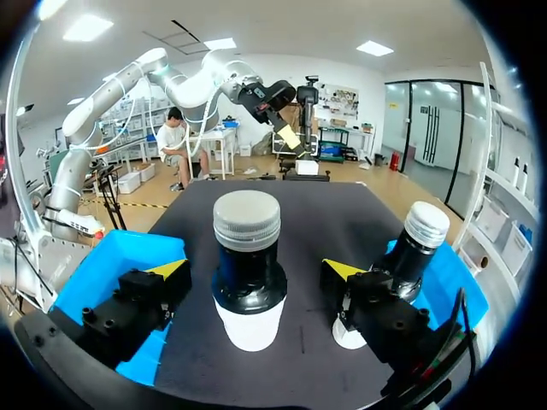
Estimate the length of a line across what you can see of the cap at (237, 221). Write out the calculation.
Real span ≈ 3.5 cm
Opposite edges: (214, 221), (279, 221)
Apparent span = 279 − 214 = 65 px
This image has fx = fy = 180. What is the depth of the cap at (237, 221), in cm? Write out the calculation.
Depth = focal length × real span ÷ apparent span = 180 × 3.5 ÷ 65 = 9.7 cm
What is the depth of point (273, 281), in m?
0.116
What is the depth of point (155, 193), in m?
2.239
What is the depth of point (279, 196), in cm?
54.9
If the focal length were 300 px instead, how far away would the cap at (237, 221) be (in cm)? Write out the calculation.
Depth = focal length × real span ÷ apparent span = 300 × 3.5 ÷ 65 = 16.2 cm
